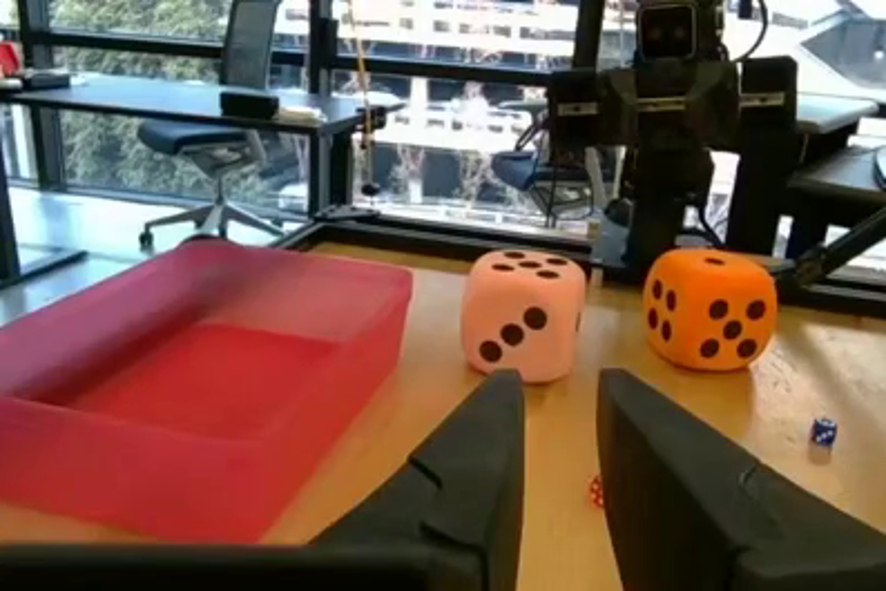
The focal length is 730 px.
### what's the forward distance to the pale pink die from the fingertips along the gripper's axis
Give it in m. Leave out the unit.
0.391

